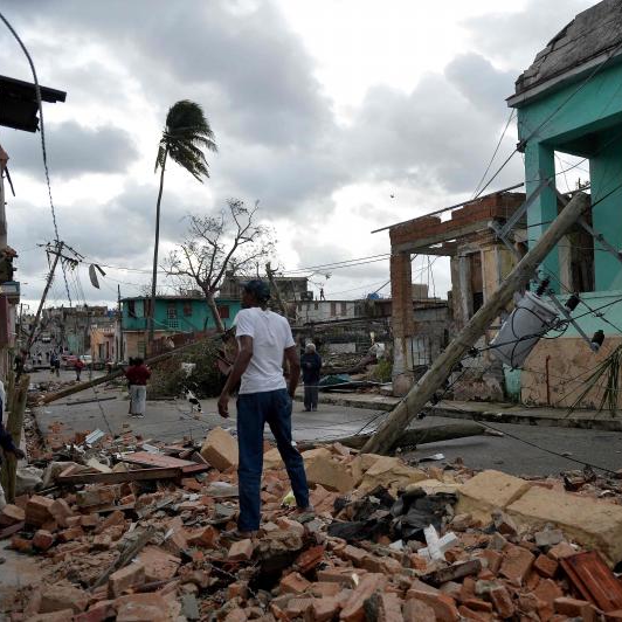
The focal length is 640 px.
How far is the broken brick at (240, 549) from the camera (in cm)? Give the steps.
Opposite edges: (228, 549), (253, 549)
True size ≈ 16.2 cm
Size in pixels = 253 - 228 = 25 px
Distance = focal length × true size / size in pixels = 640 × 16.2 / 25 = 414.7 cm
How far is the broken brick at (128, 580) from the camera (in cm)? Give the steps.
Opposite edges: (108, 589), (144, 568)
True size ≈ 25.3 cm
Size in pixels = √((144 - 108)² + (589 - 568)²) = 42 px
Distance = focal length × true size / size in pixels = 640 × 25.3 / 42 = 385.5 cm
